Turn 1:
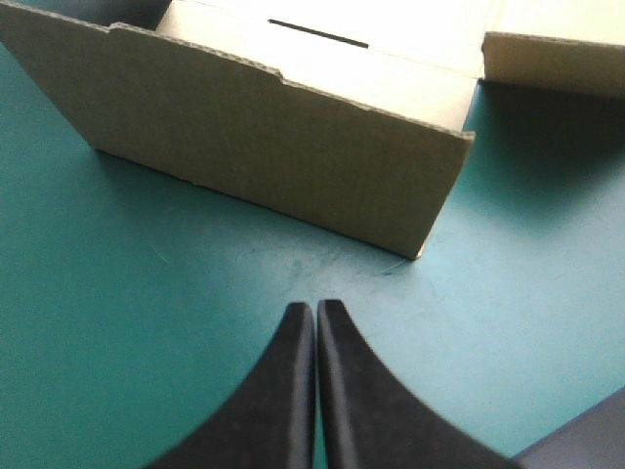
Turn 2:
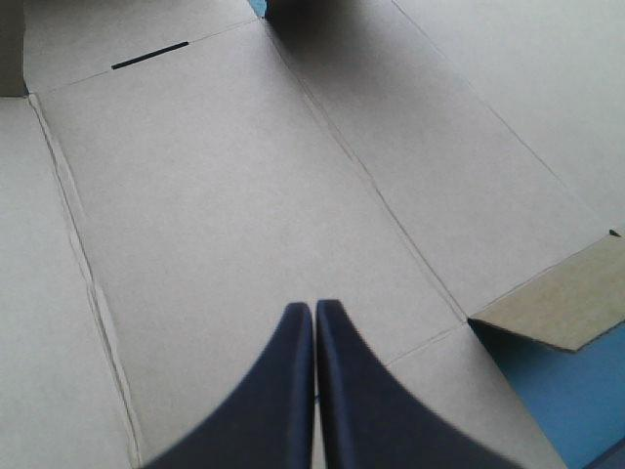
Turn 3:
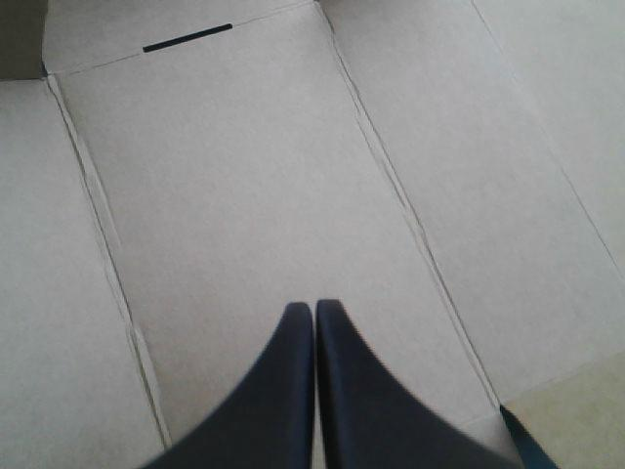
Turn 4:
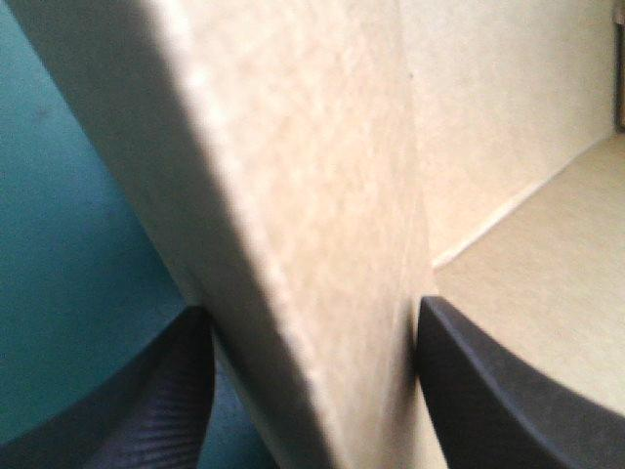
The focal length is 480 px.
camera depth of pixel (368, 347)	99 mm
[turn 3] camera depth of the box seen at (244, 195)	294 mm
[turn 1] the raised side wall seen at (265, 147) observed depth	183 mm
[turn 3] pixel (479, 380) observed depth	280 mm
